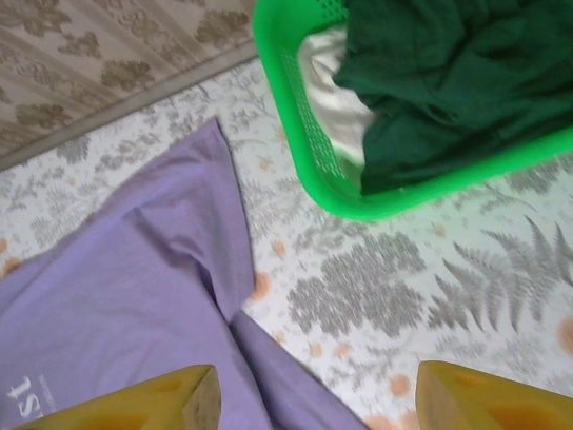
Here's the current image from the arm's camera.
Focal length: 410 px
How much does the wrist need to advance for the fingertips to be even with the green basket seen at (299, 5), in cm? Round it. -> 39
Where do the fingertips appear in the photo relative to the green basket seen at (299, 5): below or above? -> below
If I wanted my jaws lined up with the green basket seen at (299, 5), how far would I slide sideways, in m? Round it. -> left: 0.01
